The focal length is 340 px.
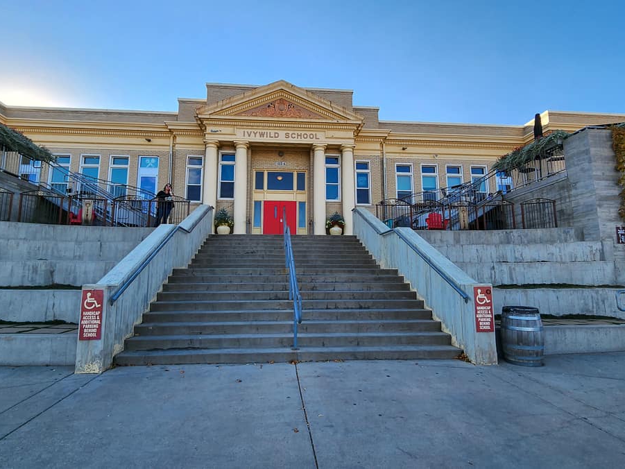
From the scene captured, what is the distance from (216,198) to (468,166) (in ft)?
47.2

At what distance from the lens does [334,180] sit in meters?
18.5

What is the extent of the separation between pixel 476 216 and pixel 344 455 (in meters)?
12.0

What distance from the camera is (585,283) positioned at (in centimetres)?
870

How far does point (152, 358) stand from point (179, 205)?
12639 mm

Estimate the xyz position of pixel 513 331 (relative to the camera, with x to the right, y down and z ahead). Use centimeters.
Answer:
(324, 157, 567)

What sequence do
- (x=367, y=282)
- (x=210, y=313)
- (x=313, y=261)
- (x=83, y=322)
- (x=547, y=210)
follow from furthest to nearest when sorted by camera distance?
(x=547, y=210), (x=313, y=261), (x=367, y=282), (x=210, y=313), (x=83, y=322)

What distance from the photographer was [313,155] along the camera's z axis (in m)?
17.9

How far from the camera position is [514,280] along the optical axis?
8717mm

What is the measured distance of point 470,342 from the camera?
5737 mm

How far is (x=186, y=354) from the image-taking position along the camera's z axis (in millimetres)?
5448

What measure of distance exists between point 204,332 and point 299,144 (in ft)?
42.9

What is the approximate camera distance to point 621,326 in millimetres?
6672

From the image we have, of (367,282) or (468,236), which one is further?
(468,236)

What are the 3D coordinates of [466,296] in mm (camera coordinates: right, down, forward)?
(2549, 1031, 5810)

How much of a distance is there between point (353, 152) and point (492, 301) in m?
14.3

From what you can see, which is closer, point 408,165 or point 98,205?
point 98,205

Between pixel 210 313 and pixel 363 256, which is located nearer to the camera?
pixel 210 313

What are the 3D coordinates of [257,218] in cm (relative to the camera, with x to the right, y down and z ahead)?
(-288, -81, 1762)

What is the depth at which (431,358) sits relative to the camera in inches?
231

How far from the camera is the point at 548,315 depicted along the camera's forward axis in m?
7.81

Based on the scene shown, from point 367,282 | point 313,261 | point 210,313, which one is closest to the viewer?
point 210,313

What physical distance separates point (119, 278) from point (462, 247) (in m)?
8.25
